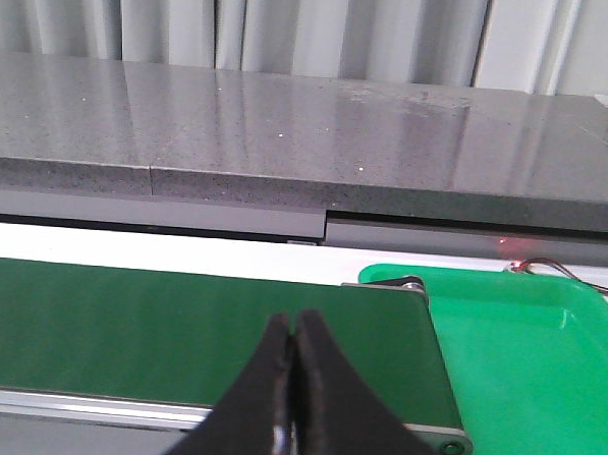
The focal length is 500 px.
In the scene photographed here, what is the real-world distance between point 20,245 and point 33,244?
0.014 metres

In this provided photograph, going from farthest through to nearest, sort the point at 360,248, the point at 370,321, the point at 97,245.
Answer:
the point at 360,248
the point at 97,245
the point at 370,321

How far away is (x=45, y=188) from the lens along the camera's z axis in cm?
62.8

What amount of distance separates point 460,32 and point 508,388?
2.896 ft

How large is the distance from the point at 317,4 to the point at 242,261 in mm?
695

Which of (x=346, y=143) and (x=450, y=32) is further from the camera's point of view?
(x=450, y=32)

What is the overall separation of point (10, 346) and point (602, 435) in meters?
0.464

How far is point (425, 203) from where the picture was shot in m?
0.620

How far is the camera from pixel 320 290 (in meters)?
0.452

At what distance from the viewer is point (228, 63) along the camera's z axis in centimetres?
110.7

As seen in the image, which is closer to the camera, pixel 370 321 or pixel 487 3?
pixel 370 321

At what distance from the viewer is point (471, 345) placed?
1.659 ft

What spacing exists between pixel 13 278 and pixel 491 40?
1051 millimetres

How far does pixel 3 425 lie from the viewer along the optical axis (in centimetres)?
34.4

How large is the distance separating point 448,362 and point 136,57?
965 mm

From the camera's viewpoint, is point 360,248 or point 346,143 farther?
point 346,143

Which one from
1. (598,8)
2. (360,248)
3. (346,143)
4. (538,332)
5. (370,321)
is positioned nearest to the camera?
(370,321)

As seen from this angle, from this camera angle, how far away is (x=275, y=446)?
0.214ft

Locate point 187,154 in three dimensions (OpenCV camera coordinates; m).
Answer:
(-0.153, -0.096, 0.654)

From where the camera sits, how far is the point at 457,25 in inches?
43.55

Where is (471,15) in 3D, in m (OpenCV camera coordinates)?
(0.360, -0.457, 1.087)

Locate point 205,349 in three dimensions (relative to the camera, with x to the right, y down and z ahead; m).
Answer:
(-0.074, 0.091, 0.375)

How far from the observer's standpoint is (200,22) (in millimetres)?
1058
